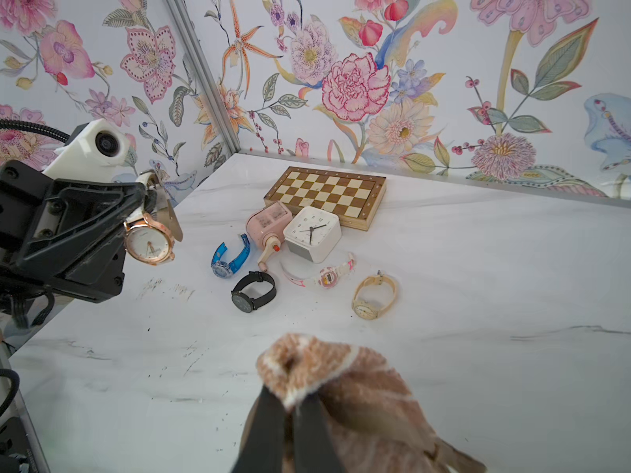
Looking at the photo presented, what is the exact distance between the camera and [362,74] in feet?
1.808

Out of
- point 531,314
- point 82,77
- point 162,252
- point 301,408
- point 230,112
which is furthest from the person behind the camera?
point 230,112

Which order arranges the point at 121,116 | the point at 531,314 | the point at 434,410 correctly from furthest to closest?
the point at 121,116 > the point at 531,314 > the point at 434,410

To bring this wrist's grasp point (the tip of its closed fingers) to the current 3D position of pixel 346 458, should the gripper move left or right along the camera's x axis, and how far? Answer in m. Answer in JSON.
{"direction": "right", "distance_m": 0.019}

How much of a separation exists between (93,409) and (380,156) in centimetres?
70.8

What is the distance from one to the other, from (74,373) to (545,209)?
0.831 m

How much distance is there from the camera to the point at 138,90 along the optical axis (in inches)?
24.31

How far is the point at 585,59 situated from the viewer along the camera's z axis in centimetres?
40.3

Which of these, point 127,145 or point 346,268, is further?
point 346,268

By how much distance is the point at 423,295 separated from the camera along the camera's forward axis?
1.345 ft

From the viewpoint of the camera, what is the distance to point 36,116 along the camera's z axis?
47.2 centimetres

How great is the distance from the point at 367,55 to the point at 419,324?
1.530 feet

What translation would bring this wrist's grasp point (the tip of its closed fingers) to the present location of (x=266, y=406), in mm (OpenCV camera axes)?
(-3, -4, -24)

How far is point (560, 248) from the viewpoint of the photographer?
42.2 centimetres

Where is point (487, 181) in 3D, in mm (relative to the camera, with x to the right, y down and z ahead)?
(335, -104, 565)

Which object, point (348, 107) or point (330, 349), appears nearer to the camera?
point (330, 349)

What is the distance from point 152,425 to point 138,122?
25.29 inches

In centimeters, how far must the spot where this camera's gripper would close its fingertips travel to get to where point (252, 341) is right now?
34.1

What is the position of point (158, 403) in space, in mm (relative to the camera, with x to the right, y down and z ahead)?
(-230, 227, 370)

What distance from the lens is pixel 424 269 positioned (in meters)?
0.438

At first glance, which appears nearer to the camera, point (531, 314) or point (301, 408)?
point (301, 408)

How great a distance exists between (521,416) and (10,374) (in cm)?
76.5

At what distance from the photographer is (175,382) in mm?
385

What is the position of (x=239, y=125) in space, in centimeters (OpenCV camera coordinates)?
(-24.9, -33.7, 82.4)

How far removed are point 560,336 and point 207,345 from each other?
0.467 meters

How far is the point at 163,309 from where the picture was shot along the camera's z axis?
18.88 inches

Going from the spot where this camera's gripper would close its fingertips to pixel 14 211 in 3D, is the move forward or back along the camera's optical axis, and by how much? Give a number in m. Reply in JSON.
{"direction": "forward", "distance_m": 0.048}
